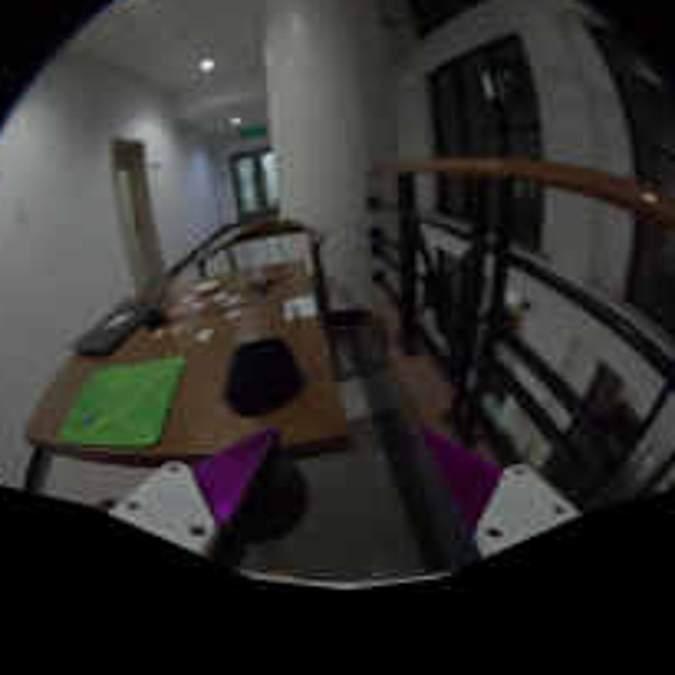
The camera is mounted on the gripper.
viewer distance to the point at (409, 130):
4.7 meters
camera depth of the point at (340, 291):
1.8 meters
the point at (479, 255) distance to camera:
0.7 meters
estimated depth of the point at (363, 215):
1.6 meters
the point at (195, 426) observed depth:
0.3 meters
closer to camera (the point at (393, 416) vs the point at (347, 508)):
The point at (347, 508)
